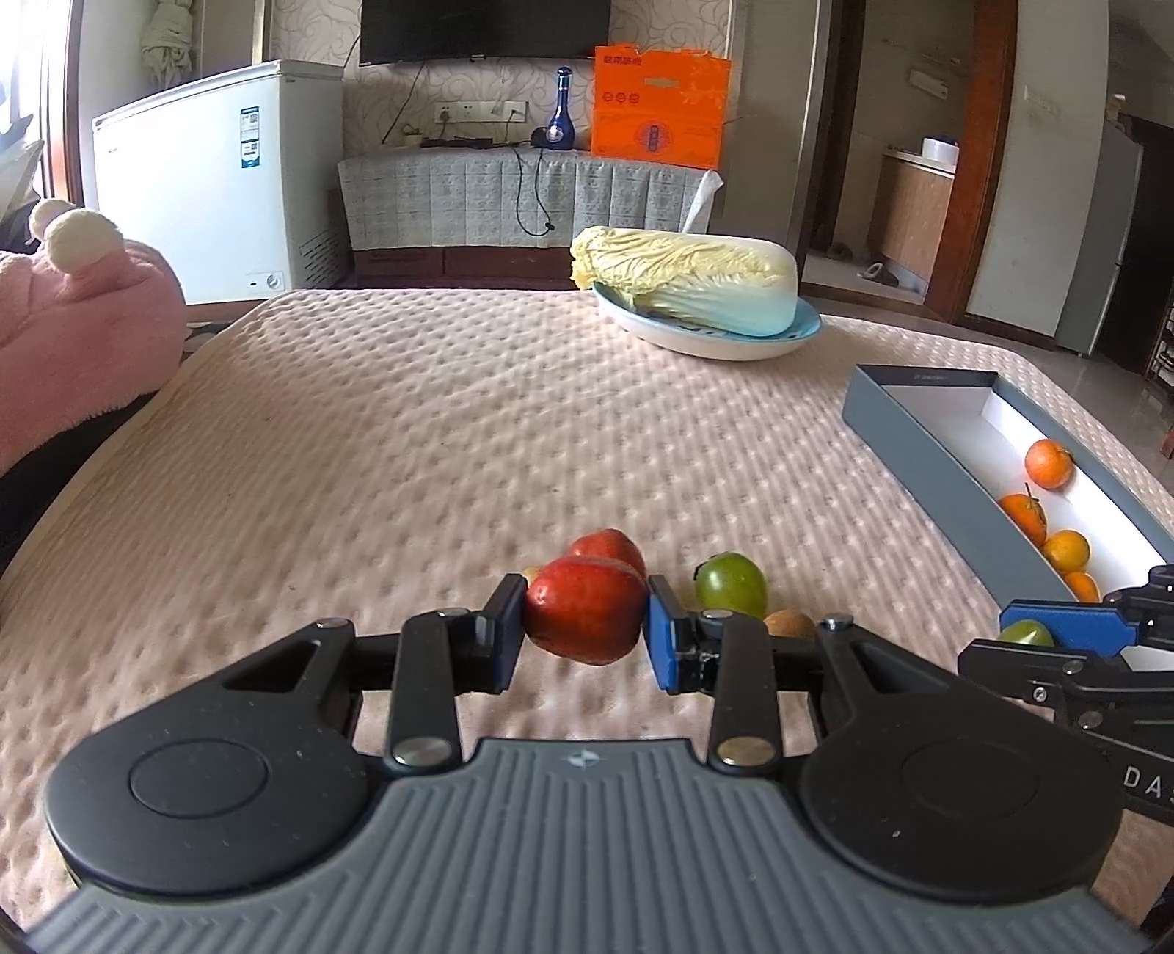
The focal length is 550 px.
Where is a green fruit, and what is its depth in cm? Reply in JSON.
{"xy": [727, 581], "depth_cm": 20.6}
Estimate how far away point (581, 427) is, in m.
0.330
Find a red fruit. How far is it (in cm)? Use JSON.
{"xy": [585, 604], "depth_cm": 13.3}
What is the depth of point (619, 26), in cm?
156.5
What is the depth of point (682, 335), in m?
0.388
